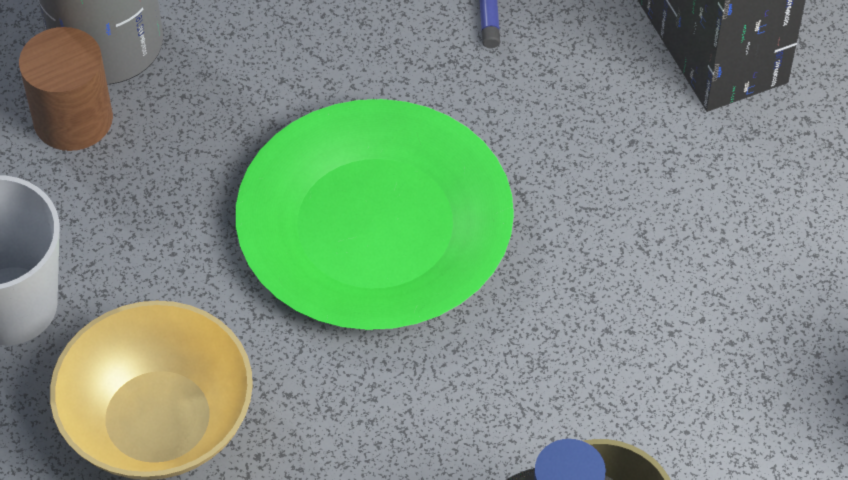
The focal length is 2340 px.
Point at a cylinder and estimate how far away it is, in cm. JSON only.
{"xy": [66, 88], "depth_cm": 142.0}
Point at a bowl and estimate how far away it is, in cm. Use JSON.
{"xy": [151, 389], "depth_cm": 137.0}
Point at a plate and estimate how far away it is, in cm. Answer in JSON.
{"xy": [374, 214], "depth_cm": 143.7}
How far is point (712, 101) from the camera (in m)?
1.476
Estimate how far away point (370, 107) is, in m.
1.467
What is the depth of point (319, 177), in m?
1.452
